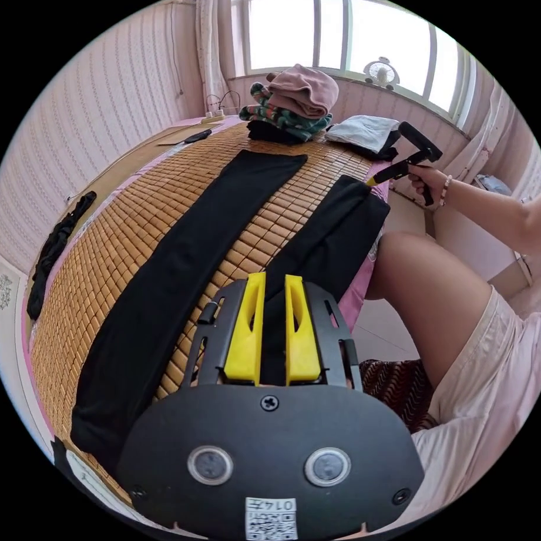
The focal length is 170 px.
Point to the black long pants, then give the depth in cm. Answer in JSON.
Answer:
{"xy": [186, 268], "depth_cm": 30.8}

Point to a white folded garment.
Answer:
[365, 131]

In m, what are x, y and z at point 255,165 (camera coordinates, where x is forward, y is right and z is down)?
(0.485, -0.053, -0.346)

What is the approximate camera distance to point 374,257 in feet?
1.101

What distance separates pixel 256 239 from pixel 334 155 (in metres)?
0.517

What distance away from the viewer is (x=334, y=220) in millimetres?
333

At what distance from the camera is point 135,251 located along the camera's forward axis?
348mm

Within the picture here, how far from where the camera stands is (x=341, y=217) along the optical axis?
336 millimetres

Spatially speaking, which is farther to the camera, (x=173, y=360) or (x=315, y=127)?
(x=315, y=127)

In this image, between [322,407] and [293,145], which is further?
[293,145]

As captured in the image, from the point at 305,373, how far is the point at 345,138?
836mm

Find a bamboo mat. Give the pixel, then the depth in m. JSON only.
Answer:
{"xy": [134, 221], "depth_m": 0.408}

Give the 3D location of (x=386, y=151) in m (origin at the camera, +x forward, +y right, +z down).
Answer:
(0.519, 0.521, -0.544)

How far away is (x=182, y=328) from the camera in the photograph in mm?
253

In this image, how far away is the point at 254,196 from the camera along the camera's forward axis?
0.400 m

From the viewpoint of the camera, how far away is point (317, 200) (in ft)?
1.281

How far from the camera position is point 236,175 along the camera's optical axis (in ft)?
1.509

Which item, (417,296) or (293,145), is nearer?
(417,296)

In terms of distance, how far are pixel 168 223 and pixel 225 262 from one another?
0.759 feet

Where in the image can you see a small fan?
(382,73)

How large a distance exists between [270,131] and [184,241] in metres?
0.609
